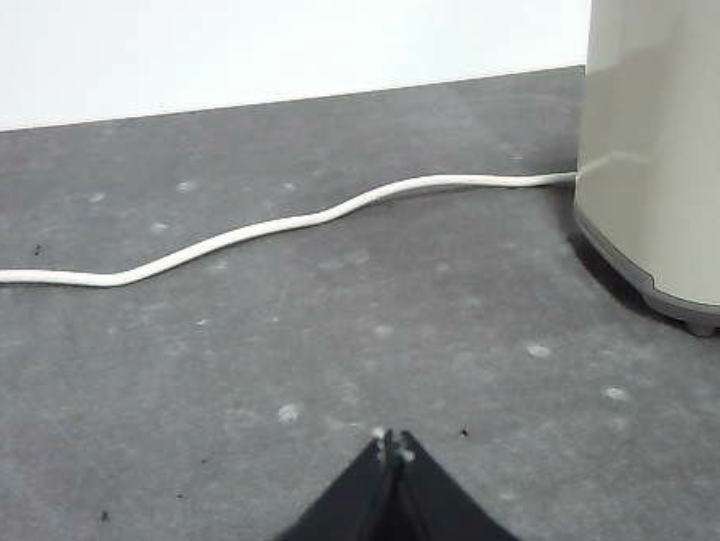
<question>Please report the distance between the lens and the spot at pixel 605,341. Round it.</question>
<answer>35 cm</answer>
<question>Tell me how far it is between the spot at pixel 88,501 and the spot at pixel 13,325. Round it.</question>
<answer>16 cm</answer>
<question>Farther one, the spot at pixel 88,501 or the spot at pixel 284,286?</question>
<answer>the spot at pixel 284,286</answer>
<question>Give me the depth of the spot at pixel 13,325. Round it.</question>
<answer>41 cm</answer>
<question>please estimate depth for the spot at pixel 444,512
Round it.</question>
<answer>10 cm</answer>
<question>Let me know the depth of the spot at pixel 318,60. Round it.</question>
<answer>75 cm</answer>
